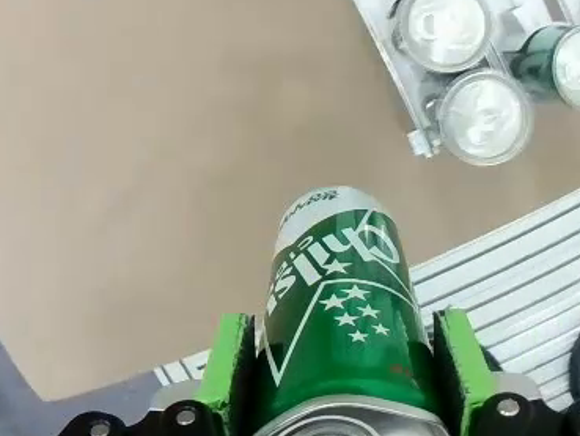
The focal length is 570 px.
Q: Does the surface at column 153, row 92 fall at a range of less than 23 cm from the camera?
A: No.
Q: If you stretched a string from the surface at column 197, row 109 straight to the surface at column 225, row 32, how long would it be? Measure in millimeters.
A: About 70 mm apart.
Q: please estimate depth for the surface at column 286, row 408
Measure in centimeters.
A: The camera is 11.2 cm from the surface at column 286, row 408.
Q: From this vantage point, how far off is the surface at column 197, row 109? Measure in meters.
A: 0.472 m or so.
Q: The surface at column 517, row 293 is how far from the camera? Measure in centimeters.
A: The depth is 64.0 cm.
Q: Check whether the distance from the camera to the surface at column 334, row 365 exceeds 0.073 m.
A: Yes.
